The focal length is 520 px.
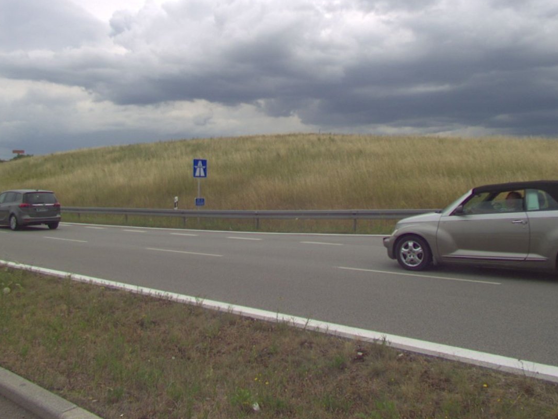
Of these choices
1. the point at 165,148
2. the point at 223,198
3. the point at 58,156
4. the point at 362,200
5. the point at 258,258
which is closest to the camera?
the point at 258,258

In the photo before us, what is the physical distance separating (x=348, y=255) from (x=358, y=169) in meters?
18.0

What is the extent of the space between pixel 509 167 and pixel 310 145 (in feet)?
63.2

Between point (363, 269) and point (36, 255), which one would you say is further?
point (36, 255)

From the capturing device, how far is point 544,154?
3025 centimetres

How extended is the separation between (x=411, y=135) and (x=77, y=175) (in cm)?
2892

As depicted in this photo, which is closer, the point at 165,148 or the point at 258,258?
the point at 258,258

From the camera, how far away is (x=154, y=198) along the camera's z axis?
3147 centimetres

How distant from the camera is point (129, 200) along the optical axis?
32.1 metres

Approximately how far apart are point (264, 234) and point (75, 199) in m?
21.3

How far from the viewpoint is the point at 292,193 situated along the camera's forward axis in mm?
26903

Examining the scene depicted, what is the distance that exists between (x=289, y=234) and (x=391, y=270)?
9.12 metres

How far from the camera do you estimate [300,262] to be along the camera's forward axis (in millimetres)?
10816

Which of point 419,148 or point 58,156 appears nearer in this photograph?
point 419,148

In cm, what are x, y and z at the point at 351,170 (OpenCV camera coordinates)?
(411, -214, 2987)

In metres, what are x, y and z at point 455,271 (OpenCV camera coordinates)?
(2.87, 0.98, 8.75)

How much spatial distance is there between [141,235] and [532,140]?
3553 cm

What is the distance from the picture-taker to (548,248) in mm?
7873

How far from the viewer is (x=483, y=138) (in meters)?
44.2

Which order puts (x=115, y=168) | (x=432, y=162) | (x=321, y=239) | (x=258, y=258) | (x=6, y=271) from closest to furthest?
(x=6, y=271), (x=258, y=258), (x=321, y=239), (x=432, y=162), (x=115, y=168)

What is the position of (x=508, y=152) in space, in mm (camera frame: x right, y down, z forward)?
(14025, -3441, 32659)

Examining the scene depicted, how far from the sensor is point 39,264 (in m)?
10.4

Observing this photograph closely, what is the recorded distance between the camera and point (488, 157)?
1279 inches
